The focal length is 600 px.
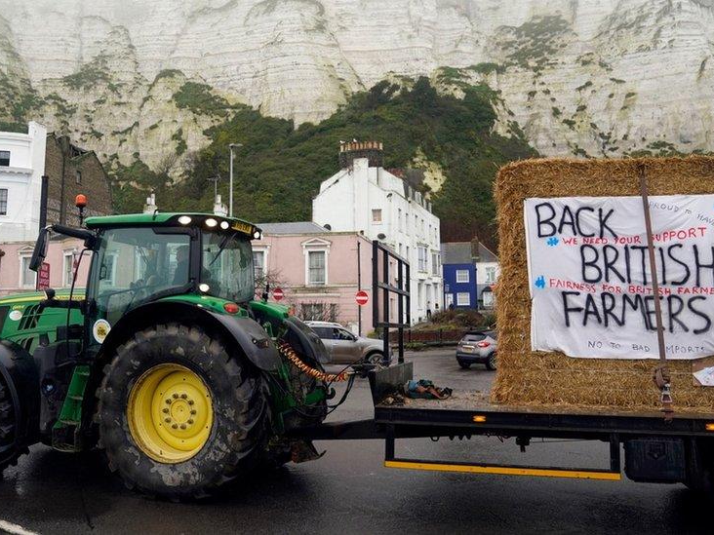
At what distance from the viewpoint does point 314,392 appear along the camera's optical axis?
6.21m

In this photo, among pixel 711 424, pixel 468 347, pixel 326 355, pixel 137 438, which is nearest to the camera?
pixel 711 424

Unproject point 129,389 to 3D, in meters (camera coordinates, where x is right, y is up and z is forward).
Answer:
(-2.01, -1.07, 5.31)

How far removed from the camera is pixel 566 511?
537cm

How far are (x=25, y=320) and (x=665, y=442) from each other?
20.7 feet

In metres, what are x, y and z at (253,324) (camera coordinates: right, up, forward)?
(-0.93, -0.52, 5.41)

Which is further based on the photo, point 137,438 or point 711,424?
point 137,438

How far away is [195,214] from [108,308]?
1.27 m

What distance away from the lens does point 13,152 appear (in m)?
39.7

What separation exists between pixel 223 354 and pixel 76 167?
44.8m

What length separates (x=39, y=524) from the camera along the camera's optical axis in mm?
4874

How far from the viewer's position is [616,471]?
15.1ft

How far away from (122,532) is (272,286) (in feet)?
93.7

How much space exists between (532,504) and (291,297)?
95.6ft

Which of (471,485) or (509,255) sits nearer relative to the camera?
(509,255)

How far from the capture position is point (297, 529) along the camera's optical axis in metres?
4.83

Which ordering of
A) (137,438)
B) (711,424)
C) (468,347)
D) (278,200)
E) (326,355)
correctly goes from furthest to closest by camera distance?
1. (278,200)
2. (468,347)
3. (326,355)
4. (137,438)
5. (711,424)

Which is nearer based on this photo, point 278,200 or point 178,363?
point 178,363

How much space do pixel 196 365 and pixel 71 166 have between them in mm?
44317

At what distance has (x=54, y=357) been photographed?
5864mm

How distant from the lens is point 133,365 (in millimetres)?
5291

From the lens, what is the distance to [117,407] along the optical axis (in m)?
5.29

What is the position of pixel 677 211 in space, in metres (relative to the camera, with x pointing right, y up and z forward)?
(2.67, 0.46, 5.04)
